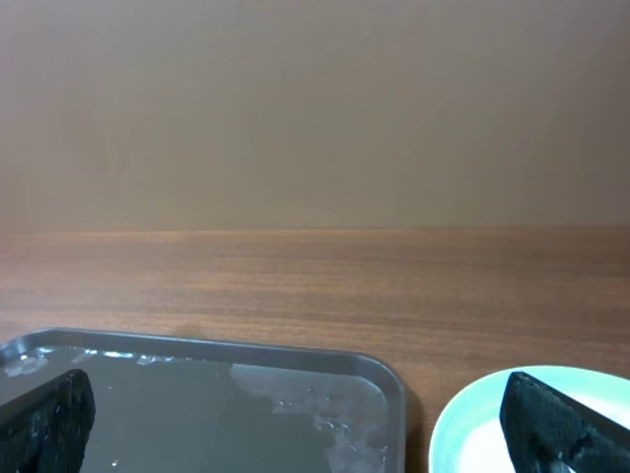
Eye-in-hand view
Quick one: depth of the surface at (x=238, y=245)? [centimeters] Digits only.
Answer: 62.6
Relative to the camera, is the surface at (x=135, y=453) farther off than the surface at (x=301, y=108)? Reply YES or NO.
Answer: NO.
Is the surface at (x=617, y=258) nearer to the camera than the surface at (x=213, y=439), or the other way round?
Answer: surface at (x=213, y=439)
